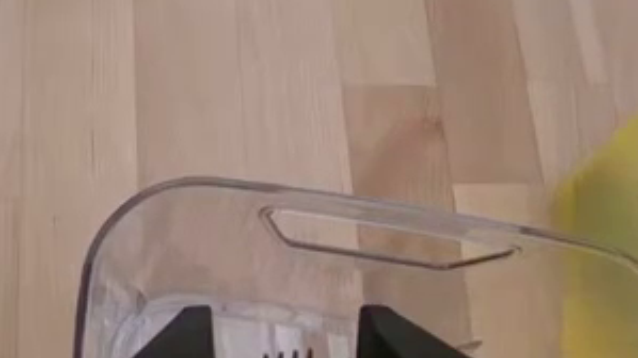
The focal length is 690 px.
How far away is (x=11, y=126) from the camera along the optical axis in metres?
0.270

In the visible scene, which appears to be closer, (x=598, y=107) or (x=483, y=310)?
(x=483, y=310)

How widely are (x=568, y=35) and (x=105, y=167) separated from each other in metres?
0.241

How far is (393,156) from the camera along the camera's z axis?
1.048ft

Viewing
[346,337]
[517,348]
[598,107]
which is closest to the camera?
[346,337]

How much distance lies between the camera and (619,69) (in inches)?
14.83

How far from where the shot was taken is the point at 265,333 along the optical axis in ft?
0.893

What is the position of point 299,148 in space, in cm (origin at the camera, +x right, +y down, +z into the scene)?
(-1.0, -1.3, 30.7)

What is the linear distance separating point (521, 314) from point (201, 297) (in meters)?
0.141

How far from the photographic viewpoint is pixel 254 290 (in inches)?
10.94

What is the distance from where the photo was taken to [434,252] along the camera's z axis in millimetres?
309

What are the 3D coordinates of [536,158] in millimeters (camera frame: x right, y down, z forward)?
(100, -8, 343)

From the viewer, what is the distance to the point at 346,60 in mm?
330

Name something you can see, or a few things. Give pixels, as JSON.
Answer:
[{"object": "clear plastic tray", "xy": [173, 239]}]

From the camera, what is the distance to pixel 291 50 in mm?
323

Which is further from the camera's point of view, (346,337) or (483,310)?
(483,310)

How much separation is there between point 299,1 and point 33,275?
176 mm

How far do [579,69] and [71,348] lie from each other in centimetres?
27.7
